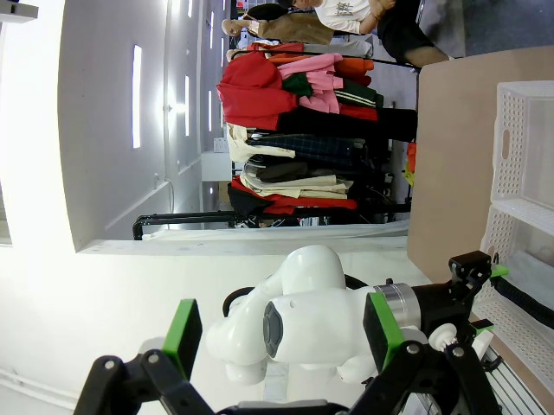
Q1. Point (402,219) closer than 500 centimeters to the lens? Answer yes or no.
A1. Yes

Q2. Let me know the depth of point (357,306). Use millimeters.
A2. Approx. 332 millimeters

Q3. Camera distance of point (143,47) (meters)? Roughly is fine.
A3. Approx. 2.76 meters

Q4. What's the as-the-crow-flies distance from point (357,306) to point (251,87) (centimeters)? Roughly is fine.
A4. Approx. 153 centimeters

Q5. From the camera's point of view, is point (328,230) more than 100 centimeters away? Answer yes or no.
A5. Yes

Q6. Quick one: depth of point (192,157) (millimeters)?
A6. Approx. 5102 millimeters

